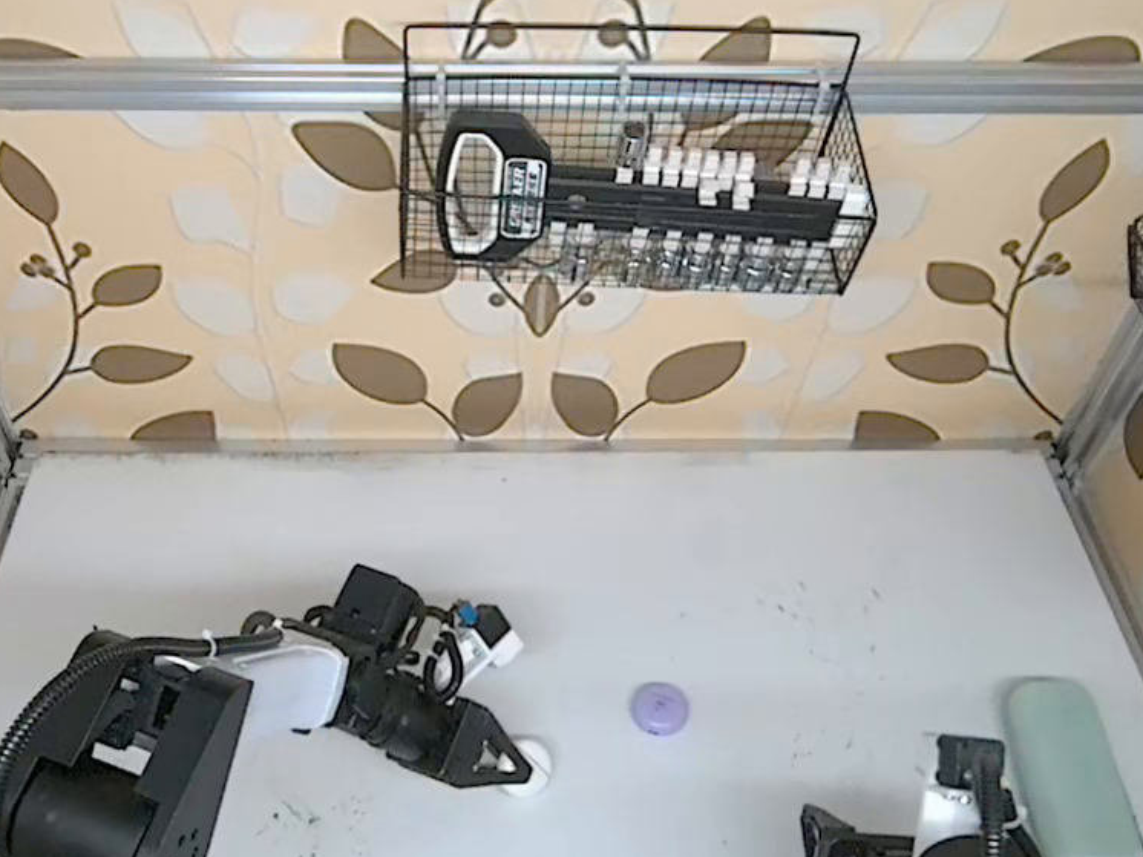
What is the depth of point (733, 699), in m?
1.028
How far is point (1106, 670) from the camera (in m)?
1.055
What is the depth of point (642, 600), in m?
1.102
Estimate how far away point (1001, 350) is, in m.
1.163
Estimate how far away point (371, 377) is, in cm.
119.7
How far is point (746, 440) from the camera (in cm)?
125.1
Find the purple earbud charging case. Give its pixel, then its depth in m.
(659, 709), 1.000 m
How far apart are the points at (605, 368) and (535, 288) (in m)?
0.128
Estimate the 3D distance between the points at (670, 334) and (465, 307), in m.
0.212
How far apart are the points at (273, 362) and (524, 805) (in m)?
0.536
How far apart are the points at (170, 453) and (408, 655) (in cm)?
48.0
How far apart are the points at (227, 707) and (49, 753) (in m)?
0.092
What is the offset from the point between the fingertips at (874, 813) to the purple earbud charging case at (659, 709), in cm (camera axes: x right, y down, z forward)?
-11.5, -4.6, 20.9
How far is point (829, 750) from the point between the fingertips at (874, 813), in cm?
21.0
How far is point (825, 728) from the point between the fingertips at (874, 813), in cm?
21.8
